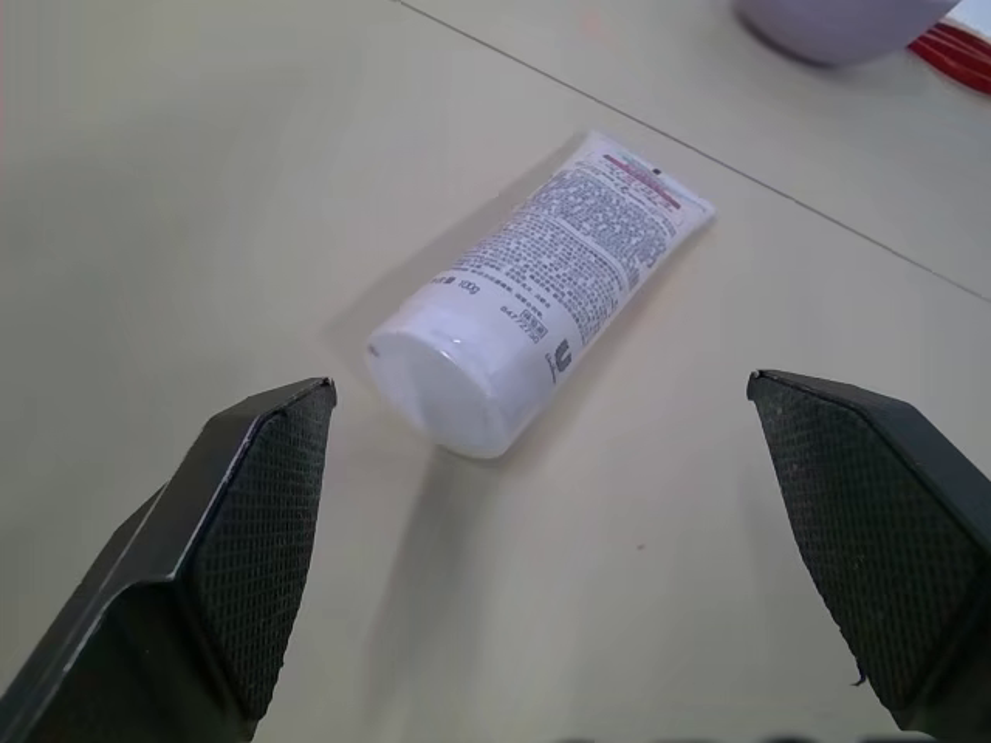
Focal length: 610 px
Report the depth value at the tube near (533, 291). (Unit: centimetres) The tube near (533, 291) sits about 14.7 cm away.
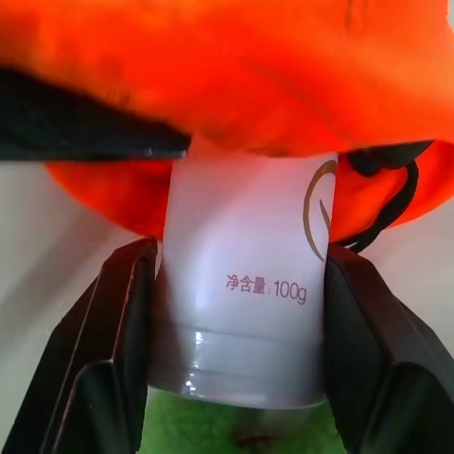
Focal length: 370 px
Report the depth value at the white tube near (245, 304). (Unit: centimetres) The white tube near (245, 304) sits about 7.2 cm away.
